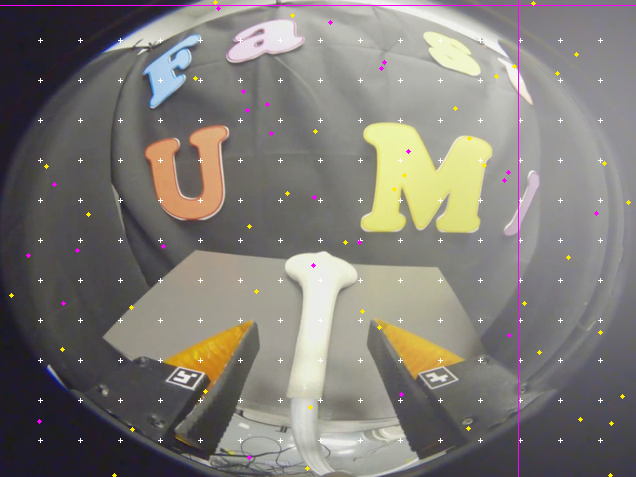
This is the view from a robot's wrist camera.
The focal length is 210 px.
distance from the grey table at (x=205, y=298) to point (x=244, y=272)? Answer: The real-world distance between the grey table at (x=205, y=298) and point (x=244, y=272) is approximately 86 millimeters.
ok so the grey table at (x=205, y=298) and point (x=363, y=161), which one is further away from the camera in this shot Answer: In this photo, of the grey table at (x=205, y=298) and point (x=363, y=161), the more distant one is point (x=363, y=161).
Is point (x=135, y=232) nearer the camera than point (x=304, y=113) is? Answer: no
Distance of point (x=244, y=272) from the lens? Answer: Point (x=244, y=272) appears at a camera distance of 322 millimeters.
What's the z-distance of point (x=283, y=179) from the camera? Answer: Point (x=283, y=179) is at a depth of 451 millimeters.
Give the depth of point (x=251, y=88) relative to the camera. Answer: From where the picture was taken, point (x=251, y=88) is about 339 millimeters away.
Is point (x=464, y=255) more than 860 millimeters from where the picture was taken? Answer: no
